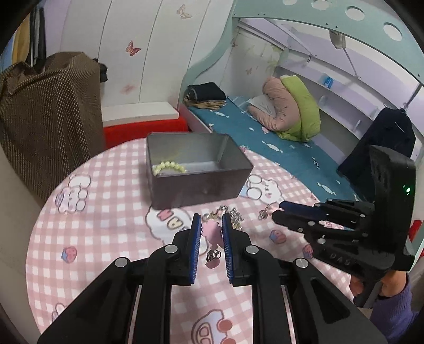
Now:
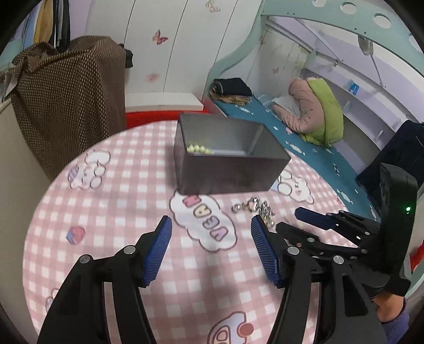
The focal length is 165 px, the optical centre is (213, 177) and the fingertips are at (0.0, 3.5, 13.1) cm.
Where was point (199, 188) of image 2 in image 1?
[170, 202]
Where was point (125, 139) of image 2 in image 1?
[102, 161]
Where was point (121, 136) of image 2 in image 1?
[98, 158]
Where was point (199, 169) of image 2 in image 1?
[167, 188]
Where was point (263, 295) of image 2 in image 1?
[237, 294]
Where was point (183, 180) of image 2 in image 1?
[155, 198]
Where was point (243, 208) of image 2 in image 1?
[211, 217]
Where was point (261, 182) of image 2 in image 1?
[229, 191]
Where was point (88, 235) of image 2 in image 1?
[80, 254]
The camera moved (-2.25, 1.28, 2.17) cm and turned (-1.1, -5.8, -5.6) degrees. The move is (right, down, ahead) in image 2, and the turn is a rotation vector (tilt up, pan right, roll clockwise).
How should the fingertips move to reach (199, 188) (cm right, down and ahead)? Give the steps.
Same point in image 1: (170, 202)
Lens distortion: too large to triangulate
Depth by eye ≈ 20.3 cm
Right of the camera = (x - centre x) × depth / focal length = (199 - 213) × 20.3 / 165 = -1.7 cm
Down from the camera = (y - centre y) × depth / focal length = (188 - 177) × 20.3 / 165 = 1.4 cm
Offset = (right, down, depth) - fingertips = (-1.7, 1.4, 20.3) - (0.0, 3.5, 13.1) = (-1.7, -2.1, 7.2) cm
Is that point where the fingertips would close? no
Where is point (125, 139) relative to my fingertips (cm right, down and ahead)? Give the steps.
Same point in image 1: (102, 161)
Lens distortion: too large to triangulate
Depth by eye ≈ 25.1 cm
Right of the camera ≈ -15.2 cm
Down from the camera ≈ -6.5 cm
Offset = (right, down, depth) - fingertips = (-15.2, -6.5, 25.1) - (0.0, 3.5, 13.1) = (-15.2, -10.0, 12.0) cm
Is that point where the fingertips would close? no
